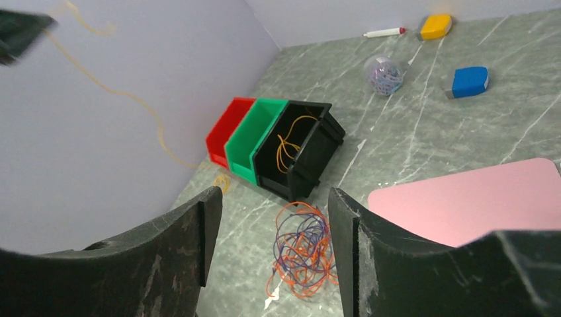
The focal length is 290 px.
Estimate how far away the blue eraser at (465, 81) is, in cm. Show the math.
Actual size ≈ 4.3 cm
Edges: (464, 68), (468, 96)
Size in pixels = √((468 − 464)² + (96 − 68)²) = 28 px
Depth = focal length × actual size ÷ size in pixels = 290 × 4.3 ÷ 28 = 44.5 cm
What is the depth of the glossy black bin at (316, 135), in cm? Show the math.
Actual size ≈ 18.9 cm
Edges: (273, 192), (324, 103)
Size in pixels = √((324 − 273)² + (192 − 103)²) = 103 px
Depth = focal length × actual size ÷ size in pixels = 290 × 18.9 ÷ 103 = 53.2 cm
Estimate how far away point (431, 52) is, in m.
0.52
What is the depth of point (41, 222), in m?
0.68
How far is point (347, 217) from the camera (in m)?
0.10
